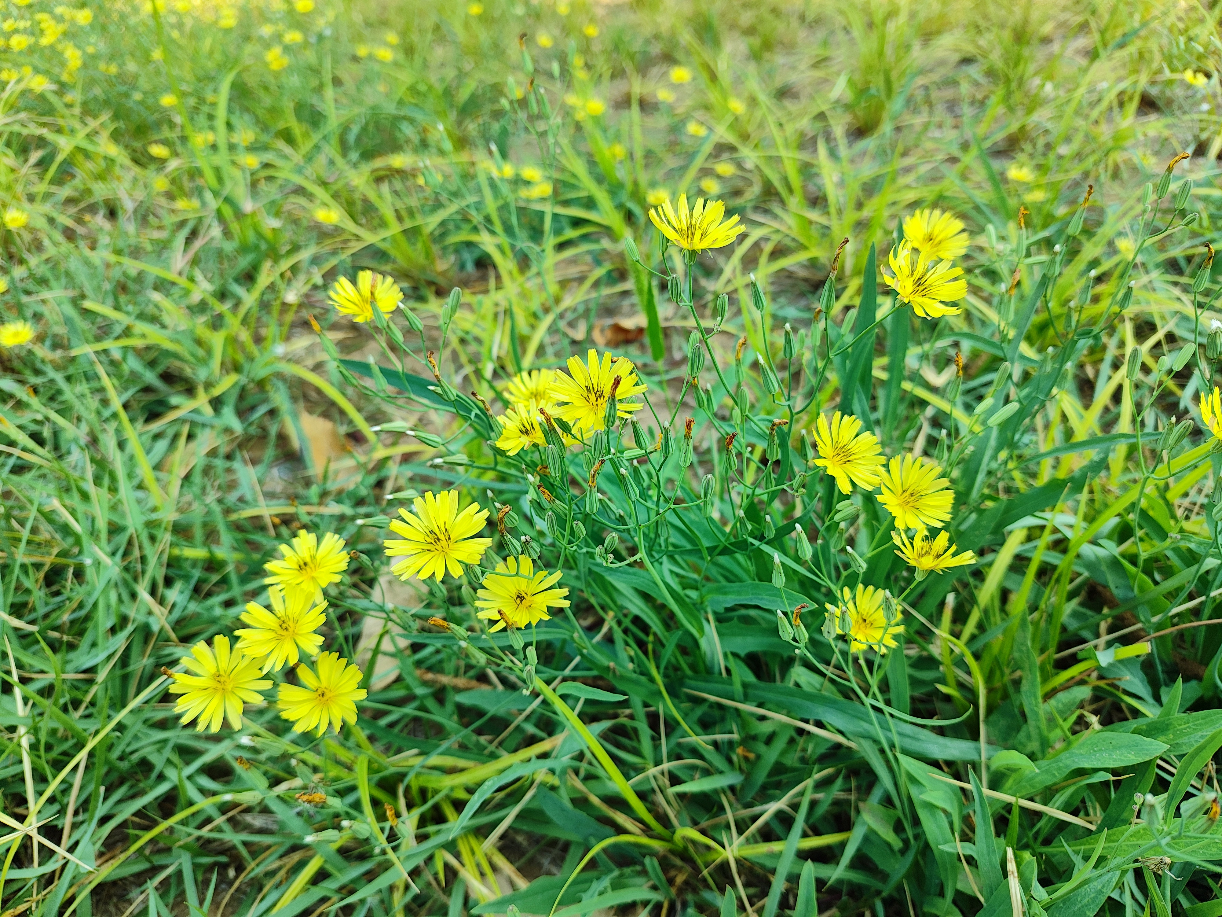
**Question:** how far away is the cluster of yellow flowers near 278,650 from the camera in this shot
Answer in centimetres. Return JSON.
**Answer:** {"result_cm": 19}

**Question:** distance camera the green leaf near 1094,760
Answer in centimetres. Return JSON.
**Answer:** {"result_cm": 18}

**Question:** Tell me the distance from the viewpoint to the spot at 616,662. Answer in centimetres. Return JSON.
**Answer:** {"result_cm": 23}

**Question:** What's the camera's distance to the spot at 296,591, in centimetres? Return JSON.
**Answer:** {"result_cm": 19}

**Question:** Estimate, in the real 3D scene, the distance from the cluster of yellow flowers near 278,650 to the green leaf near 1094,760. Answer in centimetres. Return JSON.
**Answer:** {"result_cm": 17}

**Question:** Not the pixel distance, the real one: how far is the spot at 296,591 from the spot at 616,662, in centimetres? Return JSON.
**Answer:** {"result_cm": 8}

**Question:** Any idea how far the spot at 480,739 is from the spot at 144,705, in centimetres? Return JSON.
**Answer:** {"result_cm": 10}

